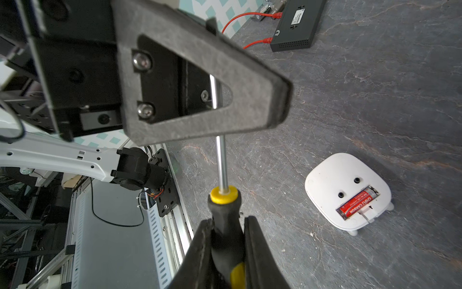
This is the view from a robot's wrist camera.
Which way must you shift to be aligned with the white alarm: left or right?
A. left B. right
B
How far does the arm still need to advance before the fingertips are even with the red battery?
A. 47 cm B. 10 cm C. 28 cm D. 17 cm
B
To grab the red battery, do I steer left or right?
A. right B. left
A
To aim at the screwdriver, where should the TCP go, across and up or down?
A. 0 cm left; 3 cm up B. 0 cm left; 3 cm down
A
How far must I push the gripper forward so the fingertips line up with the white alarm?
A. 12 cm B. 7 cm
A
